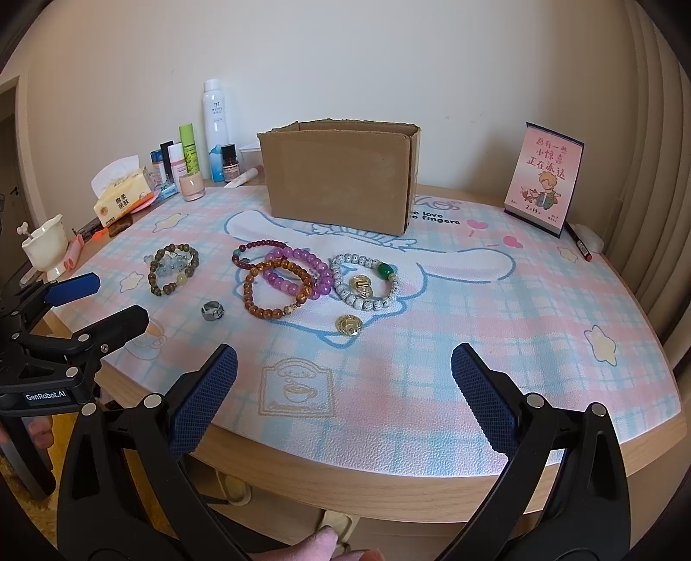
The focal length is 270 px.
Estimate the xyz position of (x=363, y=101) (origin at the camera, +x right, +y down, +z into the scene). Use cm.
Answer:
(3.7, -31.9, 42.0)

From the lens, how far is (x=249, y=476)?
104mm

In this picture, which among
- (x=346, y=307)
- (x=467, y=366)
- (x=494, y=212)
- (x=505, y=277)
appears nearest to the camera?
(x=467, y=366)

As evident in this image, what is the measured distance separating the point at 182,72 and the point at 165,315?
24.36 inches

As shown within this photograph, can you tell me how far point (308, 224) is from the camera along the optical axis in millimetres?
326

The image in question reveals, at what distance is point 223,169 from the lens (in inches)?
20.07

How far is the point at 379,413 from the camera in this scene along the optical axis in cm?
13.8

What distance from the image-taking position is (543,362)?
150 mm

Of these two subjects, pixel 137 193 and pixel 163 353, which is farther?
pixel 137 193

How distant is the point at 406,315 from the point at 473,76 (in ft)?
1.477

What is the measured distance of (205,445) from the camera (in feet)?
0.375

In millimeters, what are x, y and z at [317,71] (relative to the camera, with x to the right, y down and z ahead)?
(-50, -385, 400)

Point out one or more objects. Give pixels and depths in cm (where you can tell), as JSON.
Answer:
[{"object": "white bead bracelet", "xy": [367, 281]}, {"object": "gold charm", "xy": [349, 325], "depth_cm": 19.3}]

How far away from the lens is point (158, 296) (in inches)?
8.53

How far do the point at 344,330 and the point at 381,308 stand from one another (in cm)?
3.8

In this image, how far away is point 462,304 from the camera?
0.208 m

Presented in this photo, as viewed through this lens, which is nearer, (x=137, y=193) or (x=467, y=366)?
(x=467, y=366)

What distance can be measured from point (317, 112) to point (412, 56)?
21.6cm
